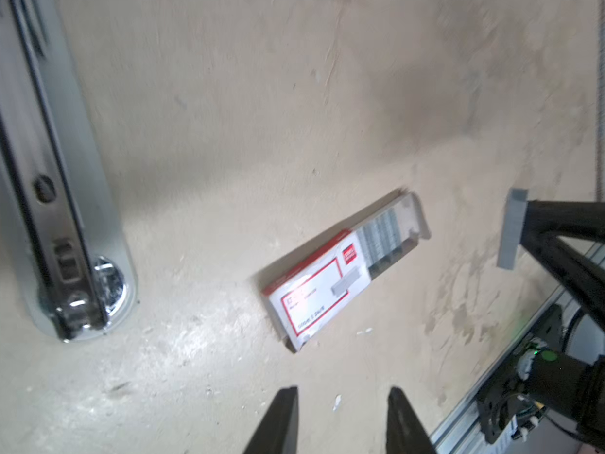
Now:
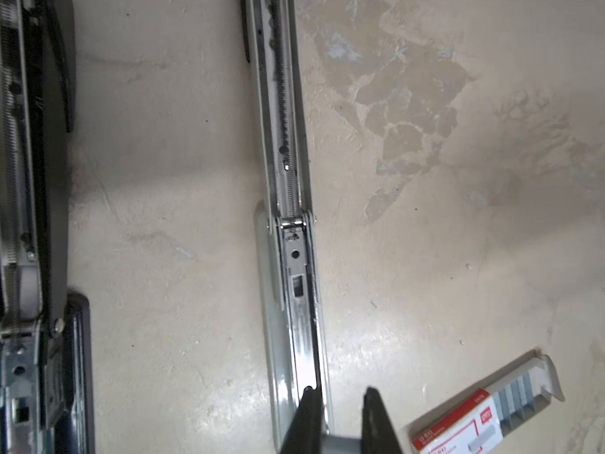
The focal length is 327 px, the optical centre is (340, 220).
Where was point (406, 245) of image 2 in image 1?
[223, 24]
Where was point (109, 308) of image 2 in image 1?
out of view
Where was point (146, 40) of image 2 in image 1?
out of view
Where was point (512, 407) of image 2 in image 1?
[380, 251]
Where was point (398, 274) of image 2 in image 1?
[215, 65]
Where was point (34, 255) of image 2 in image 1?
out of view
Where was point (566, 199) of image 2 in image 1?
[422, 18]
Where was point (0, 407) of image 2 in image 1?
out of view
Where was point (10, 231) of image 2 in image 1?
out of view
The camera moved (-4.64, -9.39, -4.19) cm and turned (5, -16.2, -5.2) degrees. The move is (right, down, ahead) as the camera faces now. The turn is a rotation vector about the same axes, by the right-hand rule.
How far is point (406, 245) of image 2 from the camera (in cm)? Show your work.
Same point in image 1: (223, 24)
Lens distortion: small, but non-square pixels can throw off triangulation
Depth ~ 21.9 cm
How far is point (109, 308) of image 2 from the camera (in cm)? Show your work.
Same point in image 1: out of view, so can't triangulate
Depth ~ 16.6 cm
